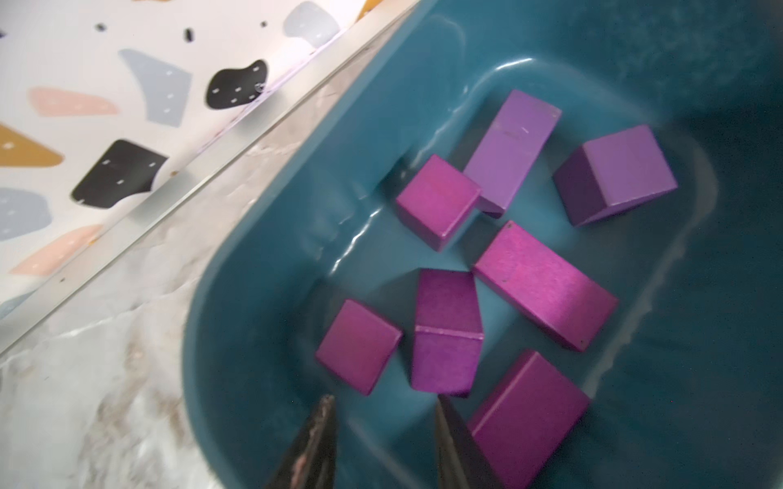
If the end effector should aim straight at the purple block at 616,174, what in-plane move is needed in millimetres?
right by 107 / up by 61
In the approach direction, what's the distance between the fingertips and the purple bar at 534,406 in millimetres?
21
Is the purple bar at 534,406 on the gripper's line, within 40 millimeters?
no
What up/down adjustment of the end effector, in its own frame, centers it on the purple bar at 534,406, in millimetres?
down by 29
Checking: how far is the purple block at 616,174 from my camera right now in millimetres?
128
